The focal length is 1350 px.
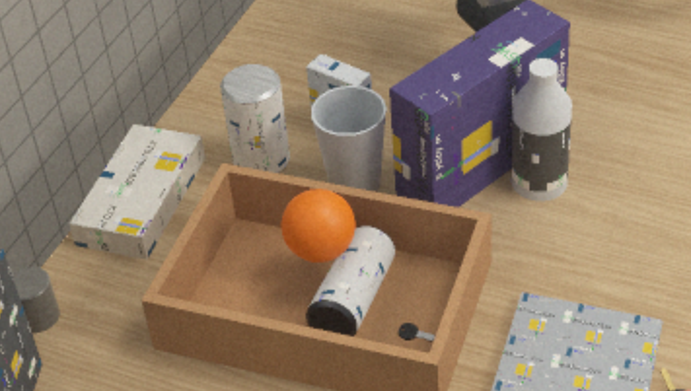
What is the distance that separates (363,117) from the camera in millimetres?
1508

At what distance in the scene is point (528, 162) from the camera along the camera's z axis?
146.3 centimetres

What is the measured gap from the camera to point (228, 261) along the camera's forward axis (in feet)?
4.808

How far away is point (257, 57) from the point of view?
1.714 m

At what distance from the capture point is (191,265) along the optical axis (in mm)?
1415

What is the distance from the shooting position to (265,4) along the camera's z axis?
1.792 meters

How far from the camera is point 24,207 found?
1704 mm
